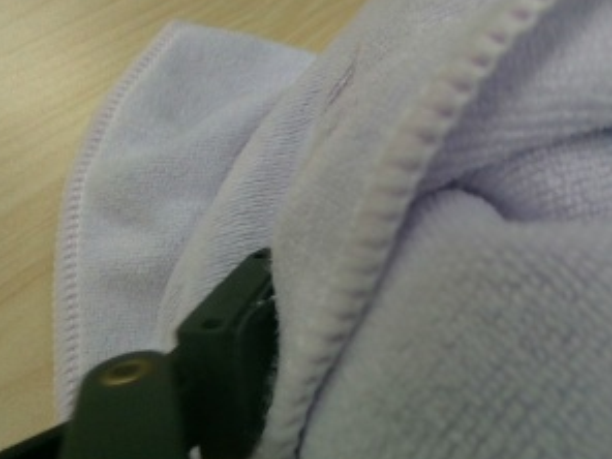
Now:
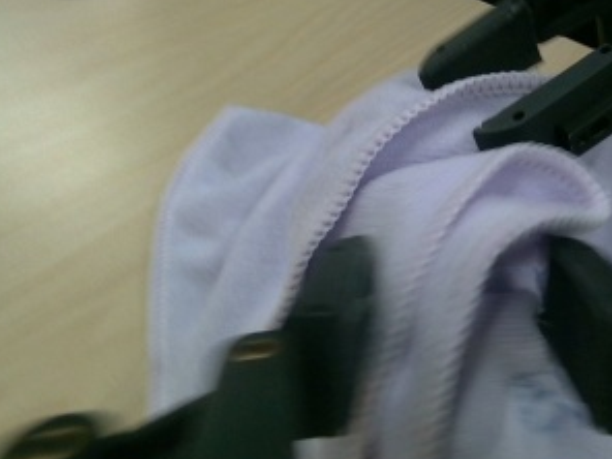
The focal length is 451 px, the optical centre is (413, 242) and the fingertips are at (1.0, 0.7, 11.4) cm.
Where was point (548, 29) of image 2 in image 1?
out of view
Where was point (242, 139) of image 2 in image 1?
[193, 73]
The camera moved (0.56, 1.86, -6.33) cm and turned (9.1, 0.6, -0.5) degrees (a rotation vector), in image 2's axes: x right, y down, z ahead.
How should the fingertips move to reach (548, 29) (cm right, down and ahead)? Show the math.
Same point in image 1: out of view, so can't triangulate
Depth by eye ≈ 15.2 cm
Right of the camera = (x - centre x) * depth / focal length = (548 - 413) * 15.2 / 451 = 4.5 cm
Down from the camera = (y - centre y) * depth / focal length = (29 - 242) * 15.2 / 451 = -7.2 cm
Offset = (right, down, depth) - fingertips = (4.5, -7.2, 15.2) - (1.0, 0.7, 11.4) = (3.5, -7.9, 3.8) cm
Between the fingers? no
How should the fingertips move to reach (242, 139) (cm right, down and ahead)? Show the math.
Same point in image 1: (193, 73)
Lens distortion: small
With the camera's turn undone = (193, 73) rotated by (-9.1, -0.6, 0.5) degrees = (198, 148)
Shift in x = 198 - 242 = -44 px
Pixels from centre = 198 - 413 = -215 px
Depth = (focal length * move right - pixels from centre * move ahead) / shift = (451 * 0.56 - (-215) * (-6.33)) / (-44) = (252.56 - 1360.95) / (-44) = -1108.39 / (-44) = 25.2 cm
Right of the camera = (x - centre x) * depth / focal length = (242 - 413) * 25.2 / 451 = -9.6 cm
Down from the camera = (y - centre y) * depth / focal length = (139 - 242) * 25.2 / 451 = -5.8 cm
Offset = (right, down, depth) - fingertips = (-9.6, -5.8, 25.2) - (1.0, 0.7, 11.4) = (-10.6, -6.5, 13.8) cm
Between the fingers? no
